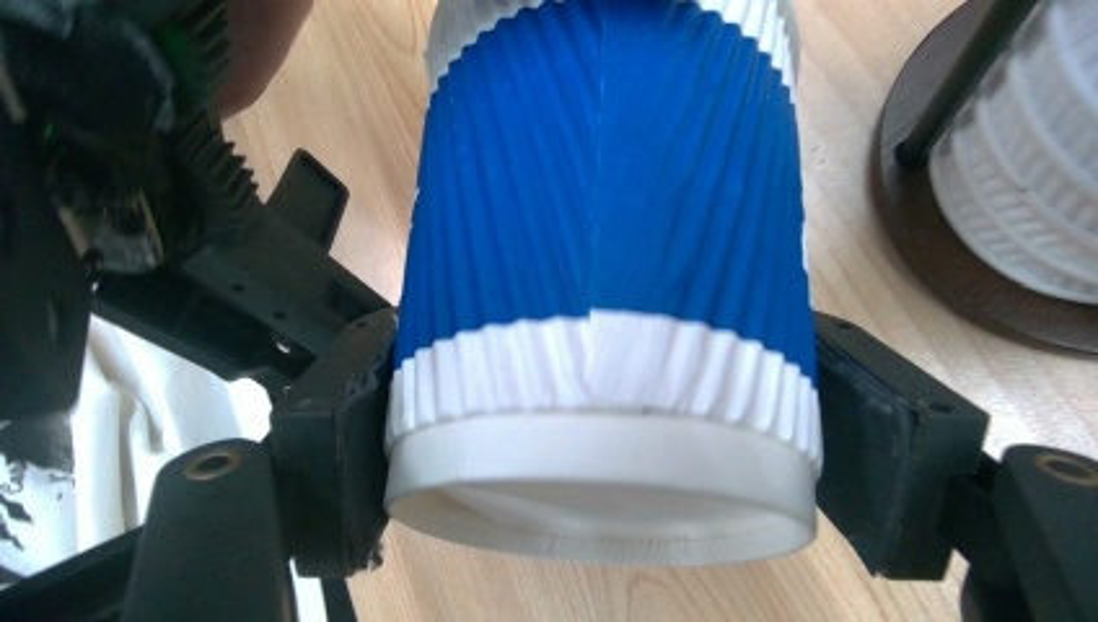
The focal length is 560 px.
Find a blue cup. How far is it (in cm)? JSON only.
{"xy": [602, 195], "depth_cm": 6.4}
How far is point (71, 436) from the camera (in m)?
0.268
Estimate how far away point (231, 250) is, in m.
0.115
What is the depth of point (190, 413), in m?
0.254
